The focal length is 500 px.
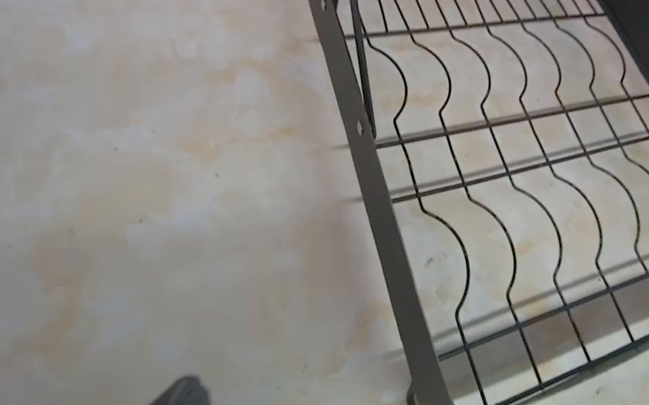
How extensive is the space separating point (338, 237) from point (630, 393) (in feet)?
0.686

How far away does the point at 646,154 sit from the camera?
0.373 m

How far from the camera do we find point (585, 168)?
360 mm

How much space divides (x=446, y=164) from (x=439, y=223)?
44mm

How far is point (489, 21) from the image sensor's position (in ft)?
1.360

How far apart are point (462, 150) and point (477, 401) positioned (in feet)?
0.514

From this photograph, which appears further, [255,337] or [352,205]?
[352,205]

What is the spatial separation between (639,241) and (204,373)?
0.302 m

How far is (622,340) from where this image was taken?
0.312 meters

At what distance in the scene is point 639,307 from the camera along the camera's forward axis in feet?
1.049

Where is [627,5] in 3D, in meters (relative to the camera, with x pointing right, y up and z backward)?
(0.280, 0.170, -0.394)

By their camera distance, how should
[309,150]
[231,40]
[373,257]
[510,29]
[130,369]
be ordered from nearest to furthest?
[130,369] < [373,257] < [309,150] < [231,40] < [510,29]

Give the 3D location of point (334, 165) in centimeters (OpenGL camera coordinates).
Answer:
(0.9, 2.5, -34.7)

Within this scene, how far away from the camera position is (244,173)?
1.115ft

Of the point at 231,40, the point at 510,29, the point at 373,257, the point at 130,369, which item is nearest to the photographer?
the point at 130,369

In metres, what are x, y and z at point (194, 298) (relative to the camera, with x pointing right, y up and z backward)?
(-0.067, -0.047, -0.309)

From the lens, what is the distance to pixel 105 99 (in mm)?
353

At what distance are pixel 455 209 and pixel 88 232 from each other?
21.8 cm

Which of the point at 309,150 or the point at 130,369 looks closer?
the point at 130,369

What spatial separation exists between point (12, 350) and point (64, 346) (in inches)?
0.84

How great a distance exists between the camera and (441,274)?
0.320m

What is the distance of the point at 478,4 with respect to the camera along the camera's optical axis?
1.373ft

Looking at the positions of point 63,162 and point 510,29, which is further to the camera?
point 510,29
